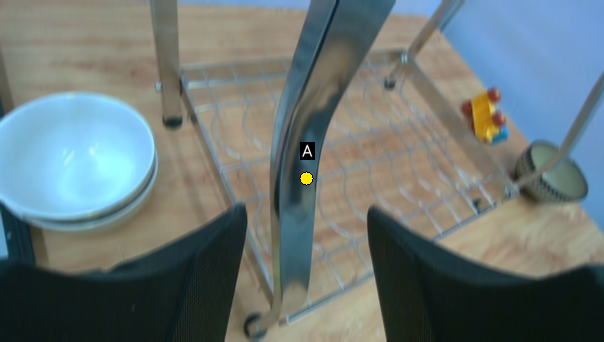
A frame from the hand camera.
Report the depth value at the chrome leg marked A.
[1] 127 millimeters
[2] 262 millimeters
1
